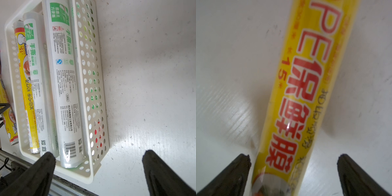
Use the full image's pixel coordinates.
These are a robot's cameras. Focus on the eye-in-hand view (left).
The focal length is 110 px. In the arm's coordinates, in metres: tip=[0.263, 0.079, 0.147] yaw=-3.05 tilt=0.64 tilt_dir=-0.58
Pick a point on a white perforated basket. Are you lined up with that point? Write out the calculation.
White perforated basket: pixel (88, 94)
Where the gripper would land if lowered vertically: (132, 119)
Error right in the image ≈ -0.059 m
Error up in the image ≈ 0.046 m
Image right, in the arm's axes = (cos(yaw), sin(yaw)) = (cos(-3.05), sin(-3.05)) = (-0.996, -0.091)
Image up, in the arm's axes = (-sin(yaw), cos(yaw)) = (0.091, -0.996)
Move = error right * image right + error up * image up = -0.059 * (-0.996, -0.091) + 0.046 * (0.091, -0.996) = (0.063, -0.040) m
New position = tip + move = (0.263, 0.079) + (0.063, -0.040) = (0.326, 0.039) m
Distance to move = sqrt(0.063^2 + (-0.040)^2) = 0.075 m
Lined up (within 0.02 m)? 0.075 >= 0.02, so no
